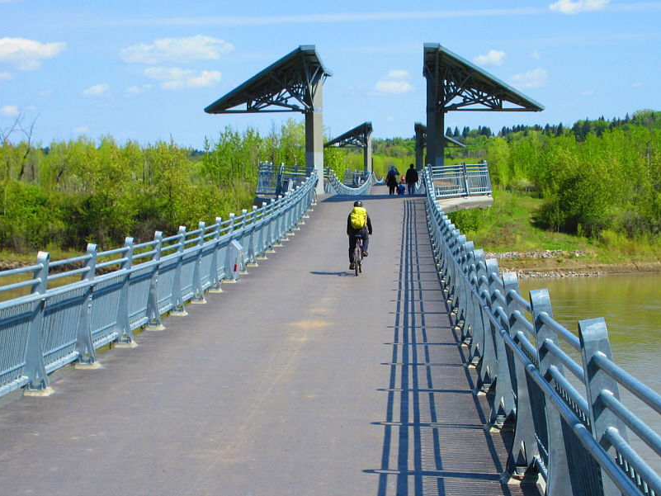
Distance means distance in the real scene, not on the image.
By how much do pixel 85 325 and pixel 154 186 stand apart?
69962 mm

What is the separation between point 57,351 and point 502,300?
5230 millimetres

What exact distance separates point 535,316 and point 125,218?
75.1 metres

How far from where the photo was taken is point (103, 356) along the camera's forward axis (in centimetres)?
1173

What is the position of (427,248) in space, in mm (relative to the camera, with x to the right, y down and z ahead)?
(3066, -1, 27650)

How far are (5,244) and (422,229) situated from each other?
56.1 metres

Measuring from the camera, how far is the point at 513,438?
21.8 ft

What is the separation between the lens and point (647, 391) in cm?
323

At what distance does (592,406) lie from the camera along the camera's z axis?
394 cm

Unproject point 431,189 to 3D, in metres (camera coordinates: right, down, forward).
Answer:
(4.15, -2.42, 35.89)

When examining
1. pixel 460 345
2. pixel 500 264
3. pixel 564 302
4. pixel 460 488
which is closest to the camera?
pixel 460 488

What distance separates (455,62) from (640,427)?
43.1m

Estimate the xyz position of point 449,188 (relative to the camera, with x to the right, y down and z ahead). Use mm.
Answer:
(6017, -3015, 44129)

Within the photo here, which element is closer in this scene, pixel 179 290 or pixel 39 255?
pixel 39 255

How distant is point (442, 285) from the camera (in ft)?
63.8

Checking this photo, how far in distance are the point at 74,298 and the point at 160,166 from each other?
228 feet

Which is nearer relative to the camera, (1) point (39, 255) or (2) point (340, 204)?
(1) point (39, 255)

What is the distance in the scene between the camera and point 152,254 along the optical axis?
1399 cm

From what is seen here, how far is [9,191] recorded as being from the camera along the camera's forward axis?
258 feet

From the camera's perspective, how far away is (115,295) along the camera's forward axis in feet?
39.7

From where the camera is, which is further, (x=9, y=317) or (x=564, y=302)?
(x=564, y=302)

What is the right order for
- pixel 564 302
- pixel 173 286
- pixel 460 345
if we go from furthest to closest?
pixel 564 302 > pixel 173 286 > pixel 460 345

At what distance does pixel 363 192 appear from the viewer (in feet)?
219
